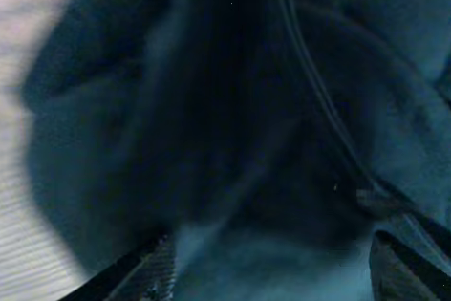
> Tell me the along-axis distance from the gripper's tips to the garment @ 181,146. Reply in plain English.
The axial distance from the jaws to the garment @ 181,146 is 1.5 inches.
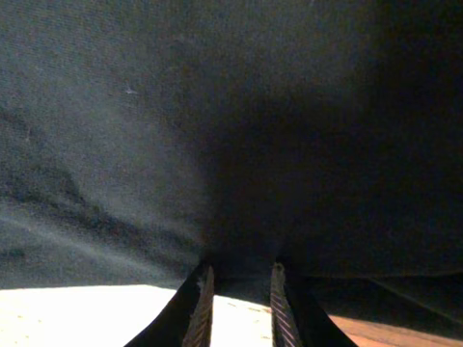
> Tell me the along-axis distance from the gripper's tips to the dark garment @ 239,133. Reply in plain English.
The axial distance from the jaws to the dark garment @ 239,133 is 0.2 inches.
